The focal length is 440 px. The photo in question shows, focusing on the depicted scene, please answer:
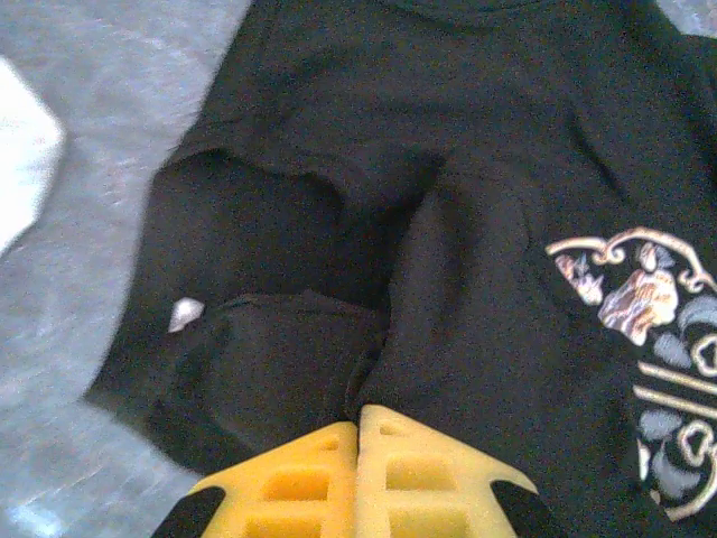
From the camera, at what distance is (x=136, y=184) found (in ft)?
0.663

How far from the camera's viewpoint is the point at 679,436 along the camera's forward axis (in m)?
0.228

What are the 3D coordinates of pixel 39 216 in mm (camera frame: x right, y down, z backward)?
(-140, -24, -195)

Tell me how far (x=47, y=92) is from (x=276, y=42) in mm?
108

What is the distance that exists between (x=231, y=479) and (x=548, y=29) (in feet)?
0.884

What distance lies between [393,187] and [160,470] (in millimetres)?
166

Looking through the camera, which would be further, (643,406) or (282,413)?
(643,406)

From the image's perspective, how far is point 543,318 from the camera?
0.729 ft

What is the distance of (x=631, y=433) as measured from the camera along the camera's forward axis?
8.49 inches

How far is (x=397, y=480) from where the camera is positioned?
0.070 m

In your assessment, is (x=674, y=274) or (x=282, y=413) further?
(x=674, y=274)

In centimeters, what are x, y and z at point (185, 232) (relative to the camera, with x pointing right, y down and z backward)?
(-7.7, -1.7, -20.2)

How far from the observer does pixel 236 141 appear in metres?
0.204

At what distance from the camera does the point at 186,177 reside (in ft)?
0.668

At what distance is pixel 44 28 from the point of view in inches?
8.00

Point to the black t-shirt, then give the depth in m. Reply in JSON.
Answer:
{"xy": [482, 168], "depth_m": 0.223}

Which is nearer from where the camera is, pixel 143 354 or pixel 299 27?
pixel 143 354

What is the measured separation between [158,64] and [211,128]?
4.3 centimetres
